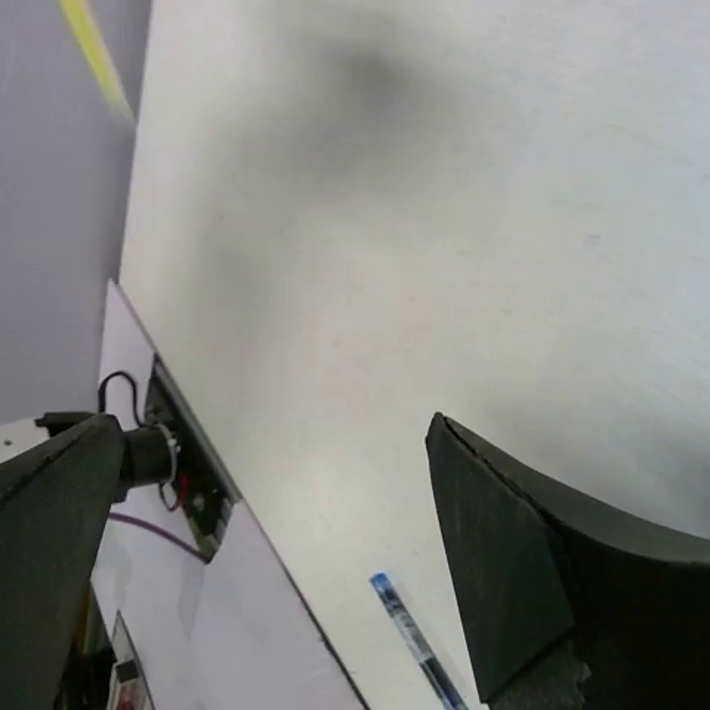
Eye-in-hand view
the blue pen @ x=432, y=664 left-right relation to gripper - right
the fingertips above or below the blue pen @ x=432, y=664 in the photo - above
